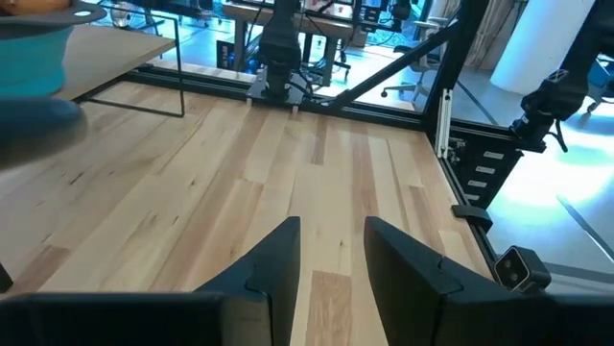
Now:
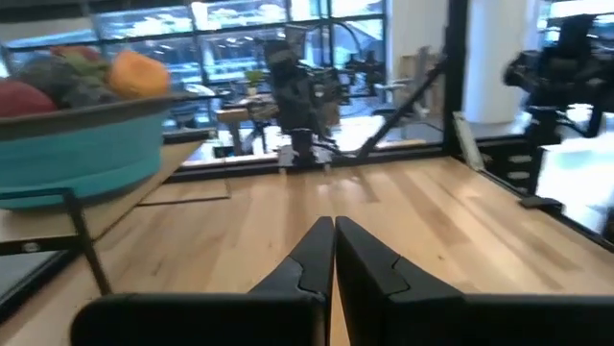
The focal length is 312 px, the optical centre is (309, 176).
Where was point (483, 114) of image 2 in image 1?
[512, 80]
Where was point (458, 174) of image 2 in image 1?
[418, 156]
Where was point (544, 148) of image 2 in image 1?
[523, 153]
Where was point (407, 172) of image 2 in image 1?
[370, 138]
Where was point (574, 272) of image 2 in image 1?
hidden
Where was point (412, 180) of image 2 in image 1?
[369, 149]
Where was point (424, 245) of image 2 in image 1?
[334, 226]
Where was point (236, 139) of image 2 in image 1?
[240, 40]
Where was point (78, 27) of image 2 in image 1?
out of view
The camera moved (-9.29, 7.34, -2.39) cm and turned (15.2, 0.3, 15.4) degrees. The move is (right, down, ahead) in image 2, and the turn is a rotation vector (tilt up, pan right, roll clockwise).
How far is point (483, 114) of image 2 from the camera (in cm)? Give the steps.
Same point in image 1: (512, 80)
Lens distortion: small
Corrected for the turn = (512, 80) rotated by (-15.2, -0.3, -15.4) degrees = (477, 119)
Shift in x = 477 − 483 = -6 px, too small to triangulate
Depth by eye ≈ 412.8 cm
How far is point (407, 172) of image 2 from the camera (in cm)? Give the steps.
Same point in image 1: (370, 138)
Lens distortion: small
Corrected for the turn = (370, 138) rotated by (-15.2, -0.3, -15.4) degrees = (367, 206)
Shift in x = 367 − 407 = -40 px
Pixels from centre = 367 − 309 = 58 px
Depth = (focal length × move right − pixels from centre × move ahead) ÷ shift = (312 × (-9.29) − 58 × (-2.39)) ÷ (-40) = (-2898.48 − (-138.62)) ÷ (-40) = -2759.86 ÷ (-40) = 69.0 cm
